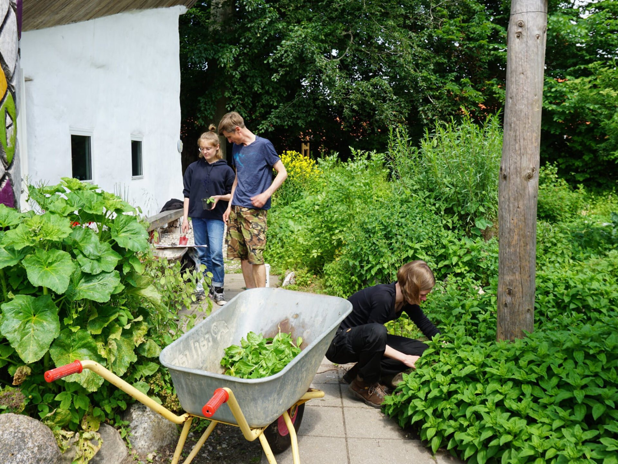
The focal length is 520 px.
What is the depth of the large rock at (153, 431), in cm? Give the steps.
Endpoints: (137, 402), (153, 450)
Actual size ≈ 28.9 cm
Size in the image = √((153 - 137)² + (450 - 402)²) = 51 px
Depth = focal length × actual size / size in the image = 520 × 28.9 / 51 = 294.7 cm
